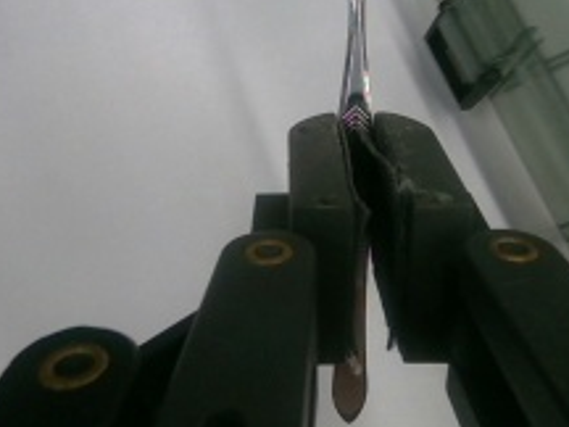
- Quick one: depth of the spot at (x=270, y=14)?
[A] 0.361 metres [B] 0.094 metres [C] 0.710 metres [D] 0.184 metres
- D
- Need depth of the spot at (x=3, y=177) from the camera.
[A] 0.118 metres [B] 0.181 metres [C] 0.277 metres [D] 0.425 metres
- B
- depth from camera for the spot at (x=488, y=338)
[A] 0.687 metres [B] 0.314 metres [C] 0.066 metres [D] 0.144 metres
- C
